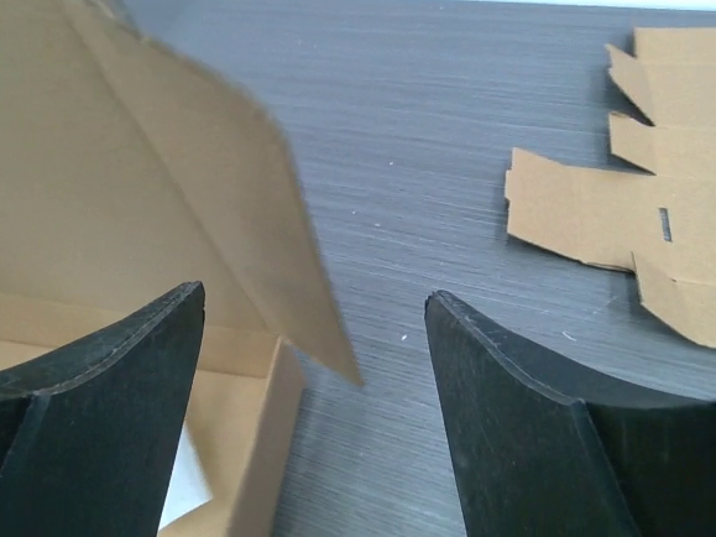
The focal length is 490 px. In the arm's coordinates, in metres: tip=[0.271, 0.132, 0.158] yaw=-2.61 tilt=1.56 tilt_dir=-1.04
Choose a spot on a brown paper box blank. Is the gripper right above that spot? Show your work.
Brown paper box blank: at (643, 222)
Spot straight below the gripper: (356, 443)
Error right in the picture ≈ 0.197 m
Error up in the picture ≈ 0.132 m
Picture right, in the arm's axes = (cos(yaw), sin(yaw)) = (cos(-2.61), sin(-2.61)) = (-0.862, -0.507)
Picture up, in the arm's axes = (-sin(yaw), cos(yaw)) = (0.507, -0.862)
Move = error right × picture right + error up × picture up = 0.197 × (-0.862, -0.507) + 0.132 × (0.507, -0.862) = (-0.103, -0.214) m
Goal = tip + move = (0.271, 0.132) + (-0.103, -0.214) = (0.168, -0.082) m
Distance to move = √((-0.103)² + (-0.214)²) = 0.237 m
Lined up (within 0.02 m)? 0.237 ≥ 0.02, so no
